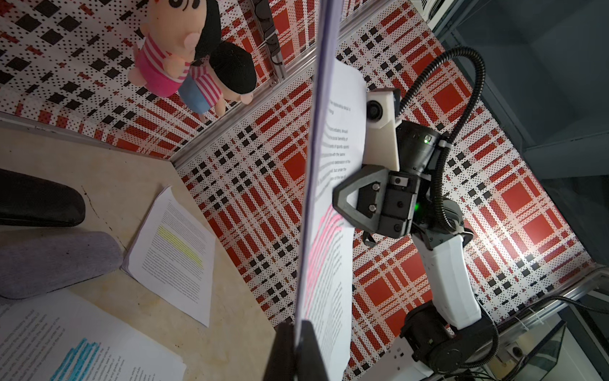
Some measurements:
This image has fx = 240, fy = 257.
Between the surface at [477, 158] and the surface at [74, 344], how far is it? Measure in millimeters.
1018
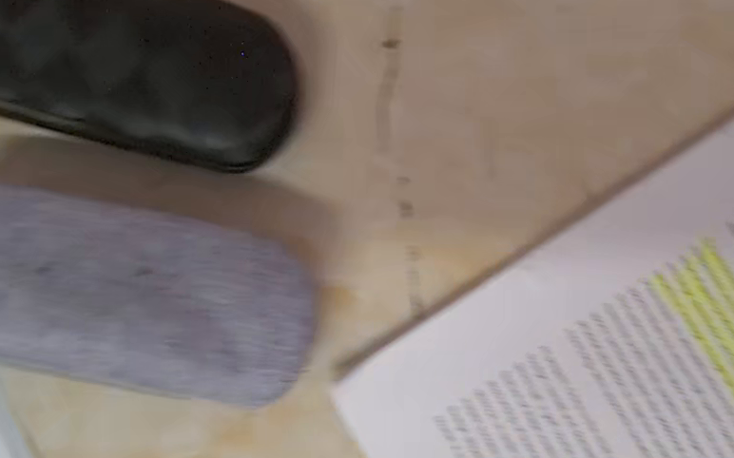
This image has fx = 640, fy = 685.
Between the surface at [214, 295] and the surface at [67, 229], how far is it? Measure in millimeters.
58
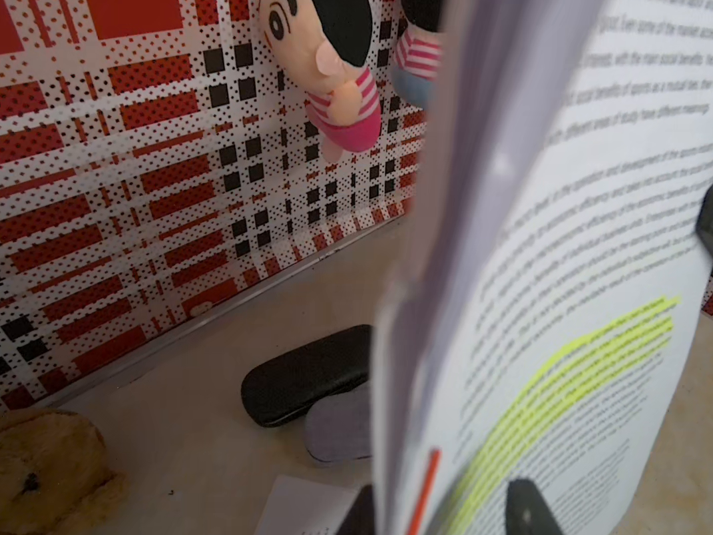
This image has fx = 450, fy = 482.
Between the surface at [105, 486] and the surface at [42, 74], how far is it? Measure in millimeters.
307
